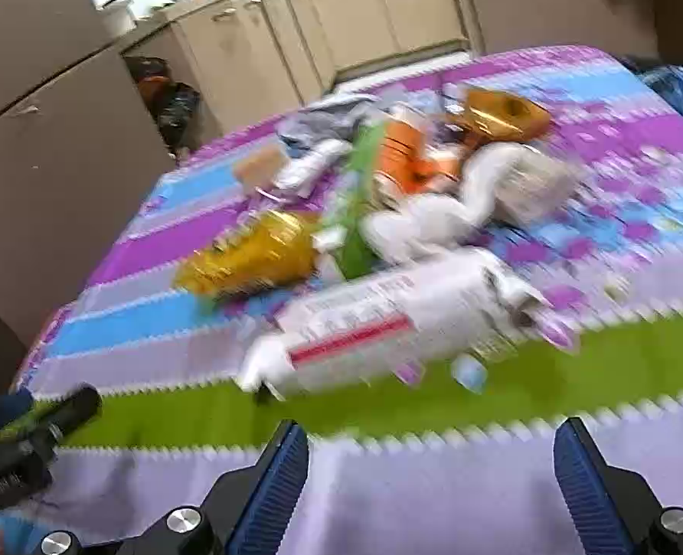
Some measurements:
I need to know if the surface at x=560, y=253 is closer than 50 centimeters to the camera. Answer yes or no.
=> yes
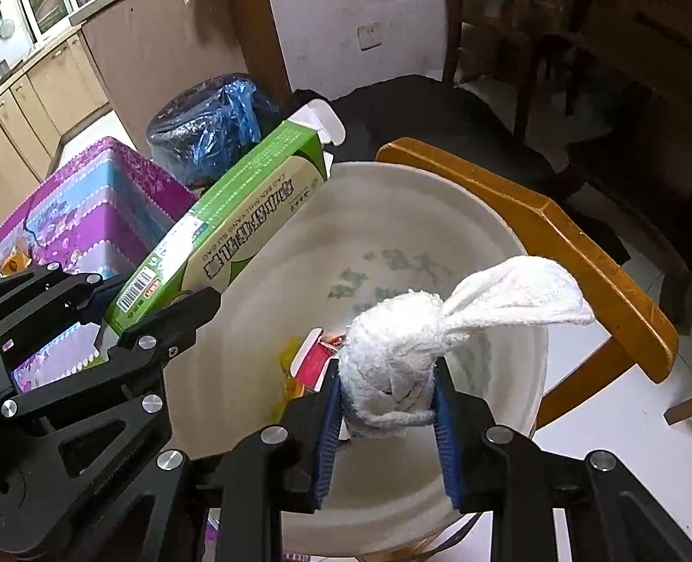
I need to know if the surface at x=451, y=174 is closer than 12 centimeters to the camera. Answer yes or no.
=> no
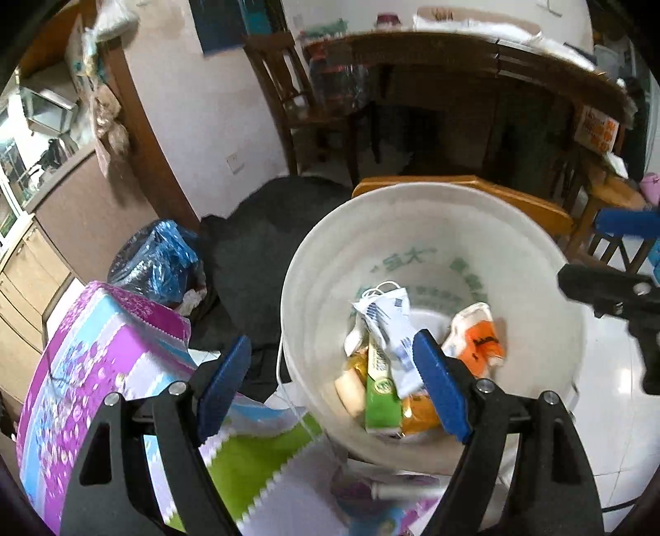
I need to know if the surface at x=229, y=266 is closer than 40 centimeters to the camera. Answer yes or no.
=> no
